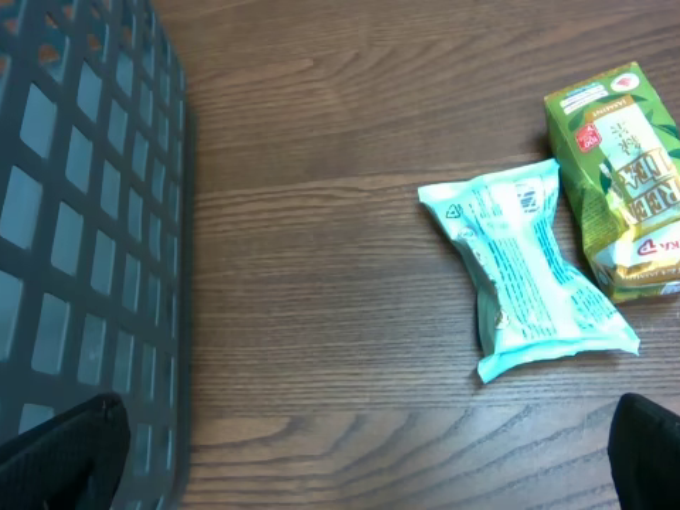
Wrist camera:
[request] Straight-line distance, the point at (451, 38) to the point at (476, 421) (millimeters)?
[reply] About 290 mm.
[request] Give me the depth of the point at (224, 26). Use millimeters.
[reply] About 422 mm.
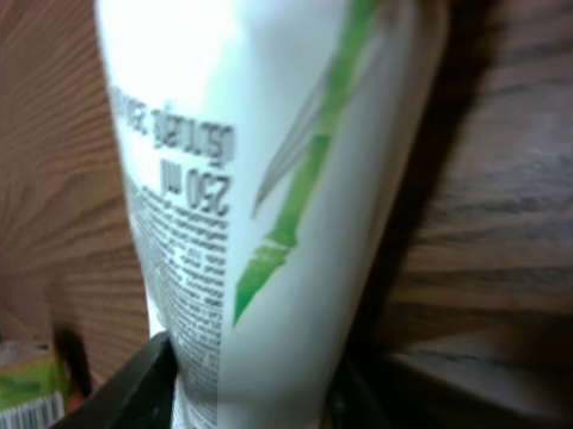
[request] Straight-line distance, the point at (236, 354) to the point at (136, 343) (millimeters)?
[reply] About 125 mm.
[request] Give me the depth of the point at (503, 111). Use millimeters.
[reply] About 67 mm.
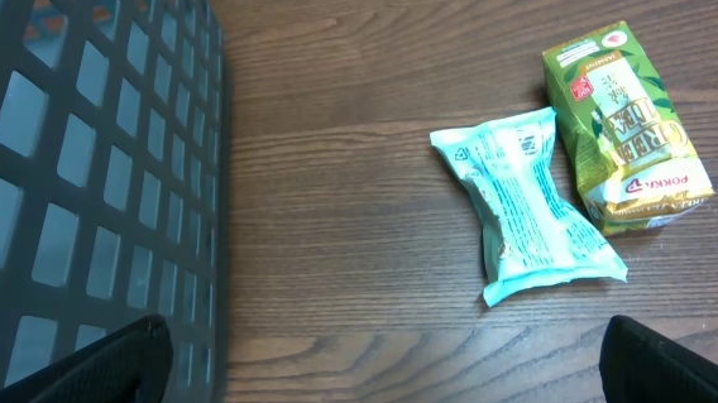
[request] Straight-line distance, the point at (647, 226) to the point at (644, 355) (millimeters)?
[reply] About 213 mm.
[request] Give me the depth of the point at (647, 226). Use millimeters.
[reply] About 243 mm.
